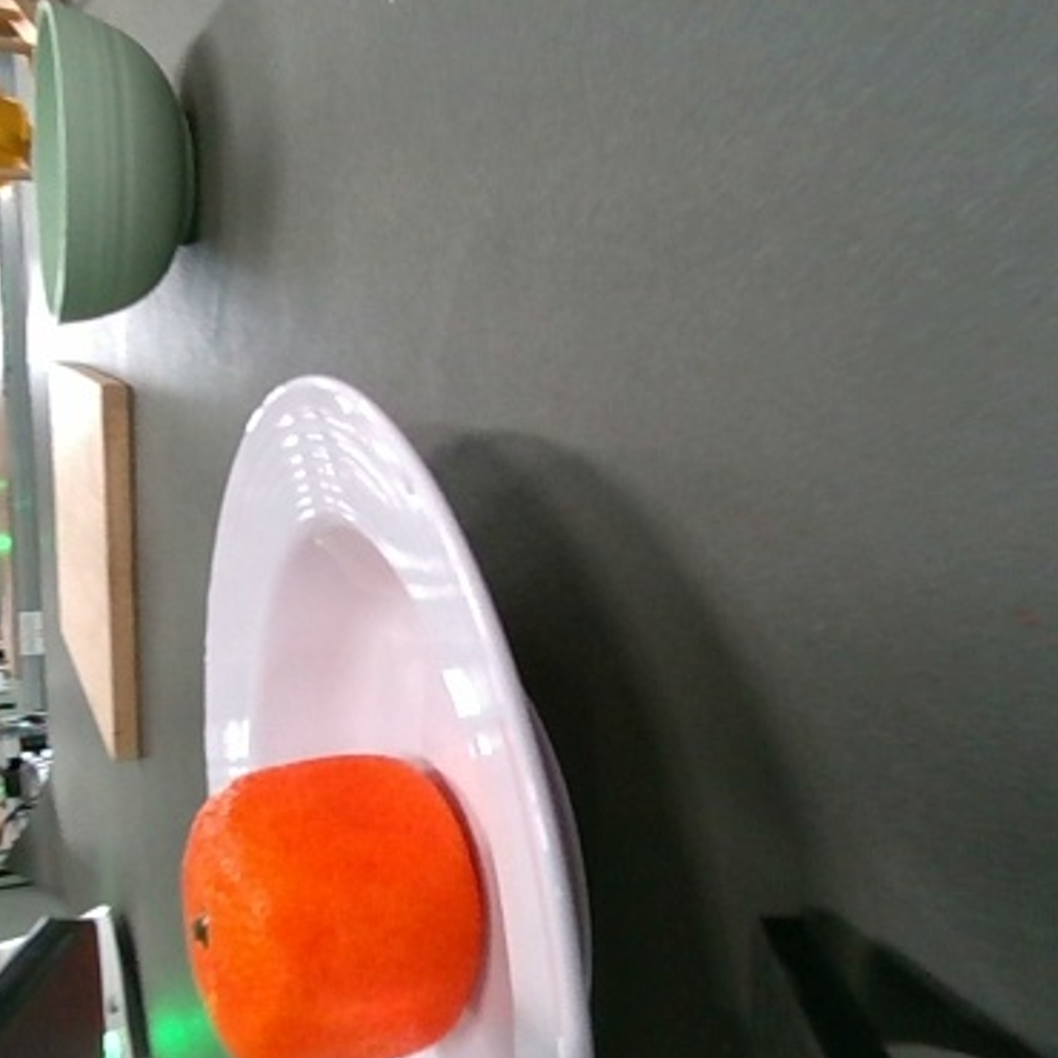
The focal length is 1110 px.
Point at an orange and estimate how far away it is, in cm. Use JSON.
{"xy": [333, 887], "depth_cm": 21.5}
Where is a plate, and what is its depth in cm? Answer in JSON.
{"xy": [358, 639], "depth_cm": 27.0}
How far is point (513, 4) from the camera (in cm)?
21.4
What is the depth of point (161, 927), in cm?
65.7
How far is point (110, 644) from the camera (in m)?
0.682
